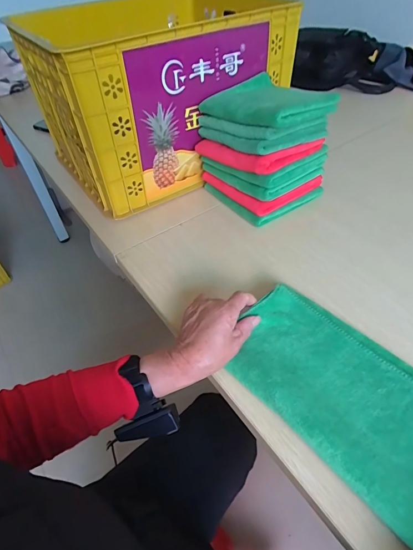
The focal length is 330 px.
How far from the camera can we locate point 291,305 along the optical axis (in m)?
0.45

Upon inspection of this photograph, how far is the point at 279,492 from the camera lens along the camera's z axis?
944 millimetres

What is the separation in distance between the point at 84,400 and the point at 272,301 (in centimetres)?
25.9

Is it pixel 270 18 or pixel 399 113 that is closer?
pixel 270 18

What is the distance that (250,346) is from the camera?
40.4 centimetres

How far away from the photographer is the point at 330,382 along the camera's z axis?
1.244 ft

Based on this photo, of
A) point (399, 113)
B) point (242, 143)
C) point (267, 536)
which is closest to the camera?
point (242, 143)

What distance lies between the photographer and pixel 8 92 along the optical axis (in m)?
1.34

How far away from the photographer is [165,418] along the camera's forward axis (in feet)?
1.21

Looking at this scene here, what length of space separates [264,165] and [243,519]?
960 millimetres

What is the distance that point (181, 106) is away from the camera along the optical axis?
57.3 centimetres

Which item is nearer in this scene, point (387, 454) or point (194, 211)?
point (387, 454)

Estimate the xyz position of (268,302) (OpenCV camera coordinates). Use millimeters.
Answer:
(83, 37, 444)

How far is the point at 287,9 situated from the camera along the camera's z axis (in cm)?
60.9

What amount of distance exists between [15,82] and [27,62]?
85.7 centimetres

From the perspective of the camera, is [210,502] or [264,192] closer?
[210,502]

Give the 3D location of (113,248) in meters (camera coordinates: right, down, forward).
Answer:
(-0.169, -0.049, 0.592)

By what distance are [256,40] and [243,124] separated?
0.656 ft

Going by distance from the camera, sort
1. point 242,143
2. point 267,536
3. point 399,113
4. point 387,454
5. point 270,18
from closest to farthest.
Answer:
point 387,454 < point 242,143 < point 270,18 < point 267,536 < point 399,113

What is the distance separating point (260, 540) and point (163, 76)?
113.1 cm

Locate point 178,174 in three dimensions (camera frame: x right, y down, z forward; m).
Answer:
(-0.057, -0.204, 0.660)

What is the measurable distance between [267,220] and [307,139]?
15.1 centimetres

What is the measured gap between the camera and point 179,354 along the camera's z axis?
14.66 inches
